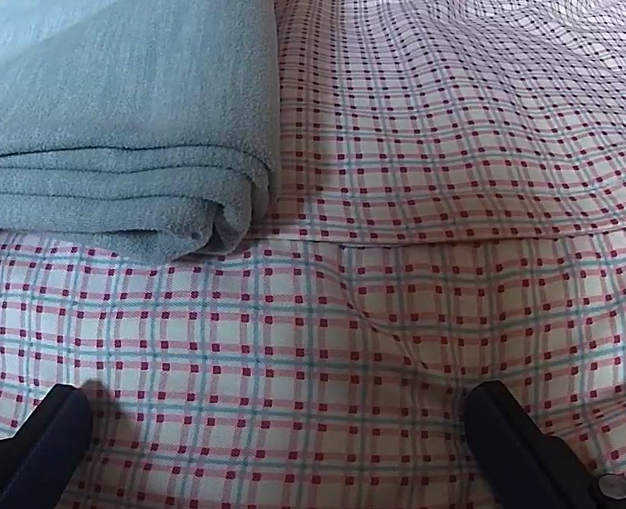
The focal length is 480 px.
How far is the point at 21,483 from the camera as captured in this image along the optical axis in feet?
0.20

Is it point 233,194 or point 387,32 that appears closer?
point 233,194

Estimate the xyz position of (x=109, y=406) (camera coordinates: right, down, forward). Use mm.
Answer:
(-44, 33, 93)

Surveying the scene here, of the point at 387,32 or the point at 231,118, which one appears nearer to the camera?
the point at 231,118

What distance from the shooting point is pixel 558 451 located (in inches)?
2.75

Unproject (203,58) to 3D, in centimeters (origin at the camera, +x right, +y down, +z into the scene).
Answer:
(-2.7, -5.0, 11.2)

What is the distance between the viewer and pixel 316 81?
0.531ft

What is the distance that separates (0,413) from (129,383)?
0.04m

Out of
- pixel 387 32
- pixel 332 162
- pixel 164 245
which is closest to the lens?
pixel 164 245

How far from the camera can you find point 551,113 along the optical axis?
0.504 feet

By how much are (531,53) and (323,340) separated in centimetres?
18.3

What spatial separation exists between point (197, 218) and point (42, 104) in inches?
2.19

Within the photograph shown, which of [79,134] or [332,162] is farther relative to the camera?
[332,162]

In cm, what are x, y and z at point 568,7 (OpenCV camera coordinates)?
(17.2, -16.1, 25.1)

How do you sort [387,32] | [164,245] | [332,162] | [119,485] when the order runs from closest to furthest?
[119,485] → [164,245] → [332,162] → [387,32]

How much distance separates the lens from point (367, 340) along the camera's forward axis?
99 millimetres

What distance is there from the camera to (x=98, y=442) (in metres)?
0.09

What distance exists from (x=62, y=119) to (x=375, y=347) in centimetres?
8.9

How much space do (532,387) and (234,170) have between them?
81 mm

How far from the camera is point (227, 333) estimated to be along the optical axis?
0.325 ft

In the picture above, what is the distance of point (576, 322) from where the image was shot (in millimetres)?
101

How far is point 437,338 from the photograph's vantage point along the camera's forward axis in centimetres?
10.2
